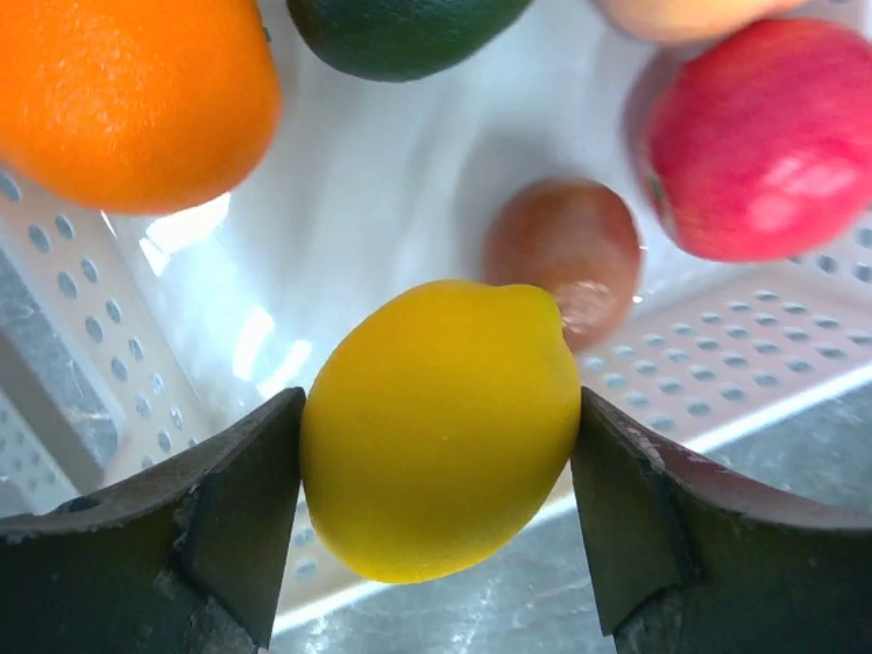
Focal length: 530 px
the yellow fruit @ <439, 429> how wide 0.064m.
What depth does the camera see the red fruit @ <763, 135> at? 0.157m.
Please tell me whether the yellow fruit @ <439, 429> or the dark green fruit @ <397, 27> is farther from the camera. The dark green fruit.
How far away does the orange fruit @ <128, 96> sit from the point where this was shot? 0.116m.
Please report the distance between the lens and the brownish fruit @ <564, 252>. 0.181m.
